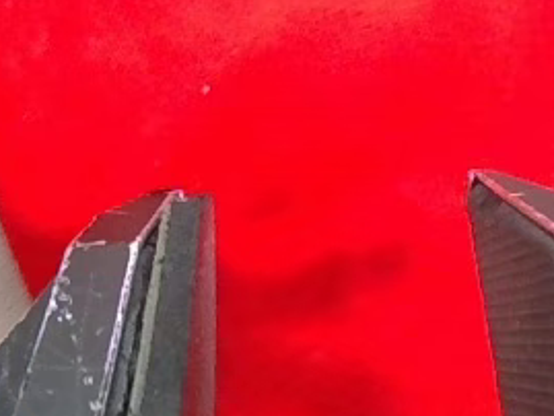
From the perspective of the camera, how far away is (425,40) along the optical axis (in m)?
0.148

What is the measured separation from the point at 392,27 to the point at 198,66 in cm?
3.9

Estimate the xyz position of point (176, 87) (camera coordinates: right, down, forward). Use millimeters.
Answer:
(-16, -19, 130)

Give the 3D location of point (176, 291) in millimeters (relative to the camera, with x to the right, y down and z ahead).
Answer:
(-9, 7, 72)

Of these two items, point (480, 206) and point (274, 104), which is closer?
point (480, 206)

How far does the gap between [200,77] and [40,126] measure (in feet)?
0.088

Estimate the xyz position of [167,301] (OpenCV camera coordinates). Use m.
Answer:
(-0.009, 0.008, 0.071)

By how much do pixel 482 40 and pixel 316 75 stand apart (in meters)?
0.038

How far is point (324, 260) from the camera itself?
122 mm

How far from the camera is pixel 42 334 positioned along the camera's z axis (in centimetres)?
6.6

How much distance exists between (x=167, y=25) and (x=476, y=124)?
0.055 meters

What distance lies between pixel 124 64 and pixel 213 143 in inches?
0.75

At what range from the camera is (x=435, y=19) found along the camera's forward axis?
0.152 m

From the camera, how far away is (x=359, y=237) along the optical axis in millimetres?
125

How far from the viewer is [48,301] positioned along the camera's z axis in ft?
0.226

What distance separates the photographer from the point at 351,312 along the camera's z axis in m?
0.118

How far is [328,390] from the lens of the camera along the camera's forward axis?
0.110m

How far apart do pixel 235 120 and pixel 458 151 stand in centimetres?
3.8

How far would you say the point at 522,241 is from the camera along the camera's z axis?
0.272ft

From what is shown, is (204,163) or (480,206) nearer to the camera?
(480,206)
